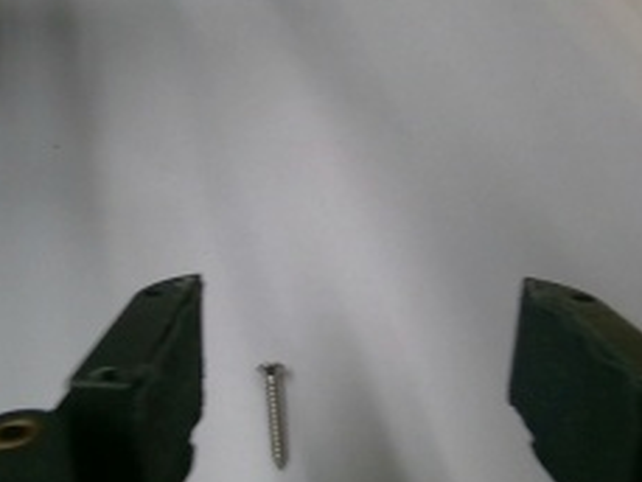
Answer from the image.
Roughly how far is pixel x=211, y=236 from the screw at x=276, y=416 in the actual scene? Don't use digits.
=> six centimetres
Can you see whether pixel x=424, y=158 or the screw at x=276, y=416 is farther from the camera?
=> pixel x=424, y=158
How far back from the lens is pixel x=149, y=357? Don't use digits.
=> seven centimetres
For this image, determine the depth of pixel x=262, y=318. Don't use digits.
=> seventeen centimetres
What's the z-distance of pixel x=211, y=236 from the camera? Don't use digits.
=> eighteen centimetres
Quick one: pixel x=379, y=138 or pixel x=438, y=323, which is farther out from the camera?
=> pixel x=379, y=138
